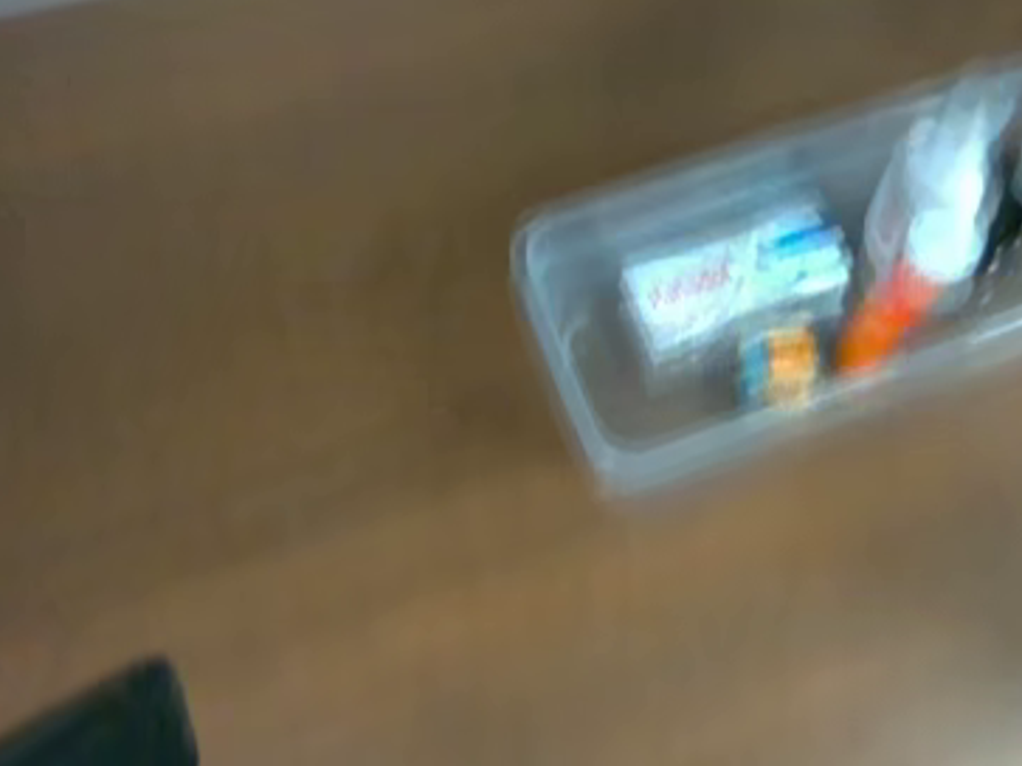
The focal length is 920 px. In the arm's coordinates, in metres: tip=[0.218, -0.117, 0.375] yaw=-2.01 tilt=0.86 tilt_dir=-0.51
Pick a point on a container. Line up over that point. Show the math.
Container: at (654, 429)
Where the gripper would land: (575, 751)
Error right in the picture ~ 0.039 m
Error up in the picture ~ 0.169 m
Picture right, in the arm's axes = (cos(yaw), sin(yaw)) = (cos(-2.01), sin(-2.01)) = (-0.425, -0.905)
Picture up, in the arm's axes = (-sin(yaw), cos(yaw)) = (0.905, -0.425)
Move = error right * picture right + error up * picture up = 0.039 * (-0.425, -0.905) + 0.169 * (0.905, -0.425) = (0.136, -0.107) m
New position = tip + move = (0.218, -0.117) + (0.136, -0.107) = (0.354, -0.224) m
Distance to move = sqrt(0.136**2 + (-0.107)**2) = 0.173 m
Lined up to begin with (within 0.02 m)? 0.173 >= 0.02, so no
